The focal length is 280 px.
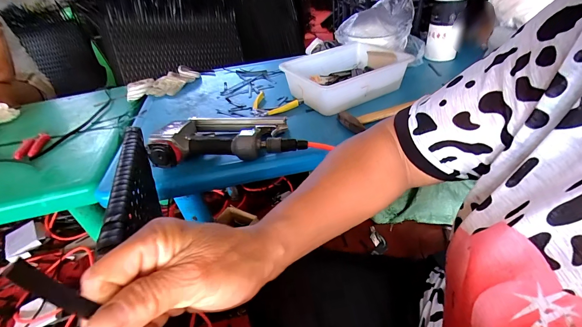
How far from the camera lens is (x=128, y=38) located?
1.362m

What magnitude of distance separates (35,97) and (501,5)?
6.001 ft

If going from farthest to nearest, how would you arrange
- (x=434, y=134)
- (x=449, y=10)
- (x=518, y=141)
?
(x=449, y=10), (x=434, y=134), (x=518, y=141)

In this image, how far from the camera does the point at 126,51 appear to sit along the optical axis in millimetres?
1352

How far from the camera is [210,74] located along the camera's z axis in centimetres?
97.0

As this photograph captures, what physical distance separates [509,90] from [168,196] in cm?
50.2

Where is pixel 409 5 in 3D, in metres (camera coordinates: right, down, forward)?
(0.308, -0.410, 0.738)

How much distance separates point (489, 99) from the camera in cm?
20.9

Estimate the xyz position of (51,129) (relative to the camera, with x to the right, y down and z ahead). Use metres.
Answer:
(-0.672, -0.094, 0.799)

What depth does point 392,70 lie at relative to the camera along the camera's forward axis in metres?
0.648

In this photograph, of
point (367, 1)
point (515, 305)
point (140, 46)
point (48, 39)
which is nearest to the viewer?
point (515, 305)

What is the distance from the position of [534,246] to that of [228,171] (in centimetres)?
43.4

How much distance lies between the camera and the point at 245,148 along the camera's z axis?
1.678ft

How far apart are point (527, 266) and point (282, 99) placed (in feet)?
2.082

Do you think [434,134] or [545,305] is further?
[434,134]

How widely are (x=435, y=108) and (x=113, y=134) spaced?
713 millimetres

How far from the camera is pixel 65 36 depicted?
2.118 meters

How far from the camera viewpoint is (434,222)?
0.955 meters

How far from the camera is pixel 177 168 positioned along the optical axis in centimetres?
52.1

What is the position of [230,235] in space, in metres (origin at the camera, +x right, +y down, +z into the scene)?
(-0.037, 0.045, 0.177)

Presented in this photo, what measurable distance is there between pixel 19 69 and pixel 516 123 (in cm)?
201.4

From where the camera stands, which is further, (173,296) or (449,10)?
(449,10)
